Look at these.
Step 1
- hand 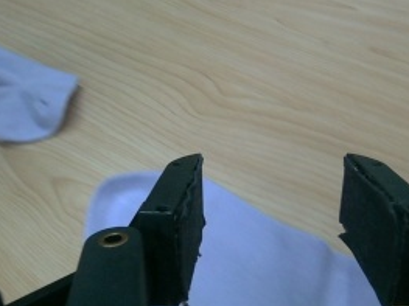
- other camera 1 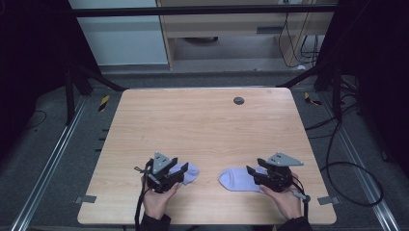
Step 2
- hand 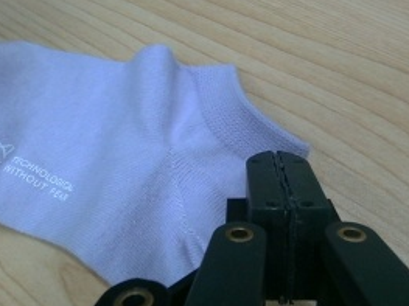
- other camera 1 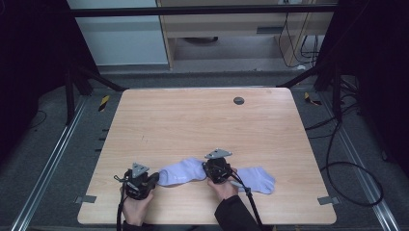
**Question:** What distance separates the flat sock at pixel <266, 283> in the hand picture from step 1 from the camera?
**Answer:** It's roughly 15.4 cm from the lens.

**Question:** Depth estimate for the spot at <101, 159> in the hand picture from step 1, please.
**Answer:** About 22.9 cm.

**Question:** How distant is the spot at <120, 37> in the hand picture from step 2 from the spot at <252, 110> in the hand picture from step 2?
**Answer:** Roughly 9.9 cm in a straight line.

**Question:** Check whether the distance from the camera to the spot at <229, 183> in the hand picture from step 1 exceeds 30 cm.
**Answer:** nope

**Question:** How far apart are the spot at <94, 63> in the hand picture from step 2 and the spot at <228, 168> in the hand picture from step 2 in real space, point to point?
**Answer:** Best guess: 9.7 cm.

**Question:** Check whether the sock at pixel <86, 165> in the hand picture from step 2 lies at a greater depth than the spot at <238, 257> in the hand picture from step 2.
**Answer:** yep

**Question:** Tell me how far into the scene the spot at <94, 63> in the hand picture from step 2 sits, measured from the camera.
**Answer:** The spot at <94, 63> in the hand picture from step 2 sits about 16.2 cm away.

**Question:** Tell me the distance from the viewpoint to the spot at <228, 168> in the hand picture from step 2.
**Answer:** That's 9.7 cm.

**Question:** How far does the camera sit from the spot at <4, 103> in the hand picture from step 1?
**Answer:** About 26.5 cm.

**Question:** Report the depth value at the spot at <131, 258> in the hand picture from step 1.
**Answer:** 6.4 cm.

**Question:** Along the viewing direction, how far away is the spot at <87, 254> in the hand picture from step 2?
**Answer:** Estimated at 11.5 cm.

